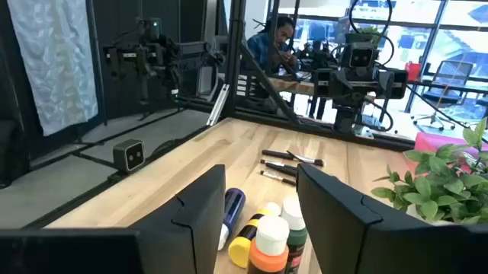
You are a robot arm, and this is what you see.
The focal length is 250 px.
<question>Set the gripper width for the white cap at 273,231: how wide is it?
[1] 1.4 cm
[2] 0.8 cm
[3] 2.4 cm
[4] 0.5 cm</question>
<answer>3</answer>
